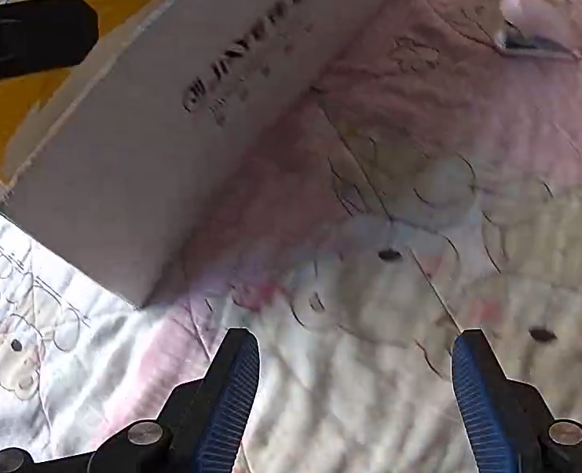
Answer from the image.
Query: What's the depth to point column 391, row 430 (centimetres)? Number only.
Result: 20.2
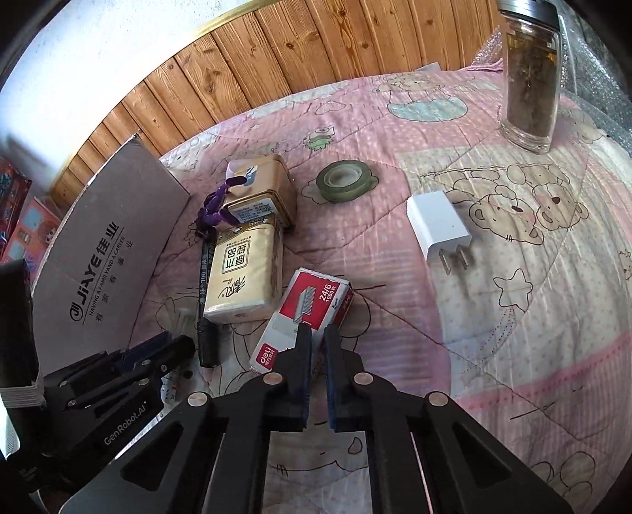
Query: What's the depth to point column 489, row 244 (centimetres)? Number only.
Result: 13.2
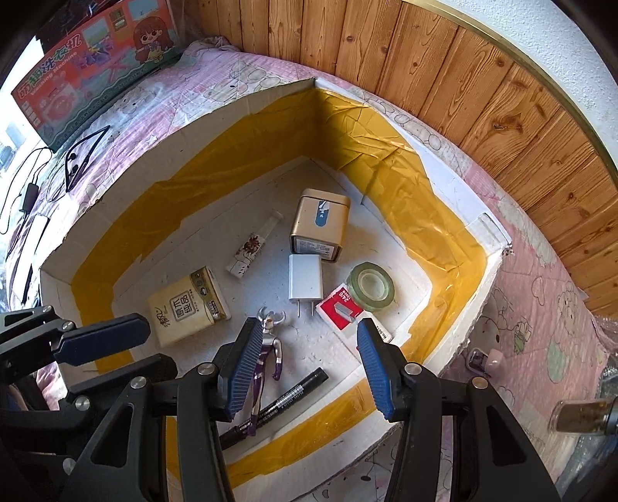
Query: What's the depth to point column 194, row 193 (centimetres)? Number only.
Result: 19.8
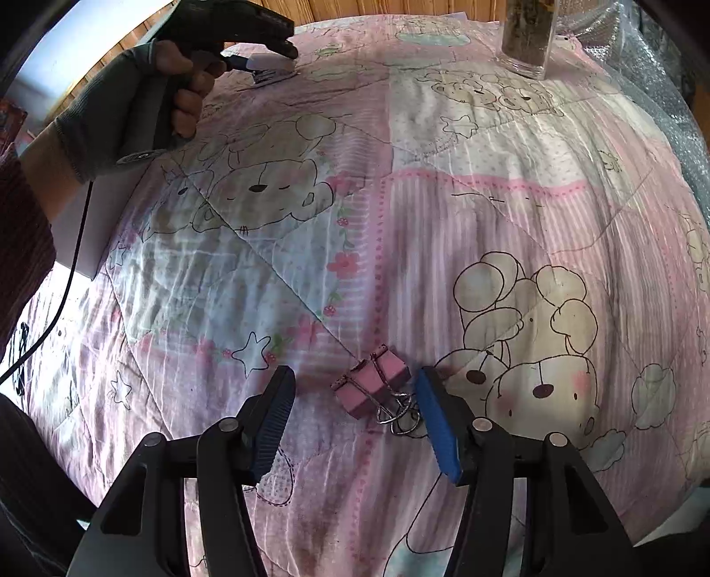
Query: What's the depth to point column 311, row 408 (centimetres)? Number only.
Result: 12.2
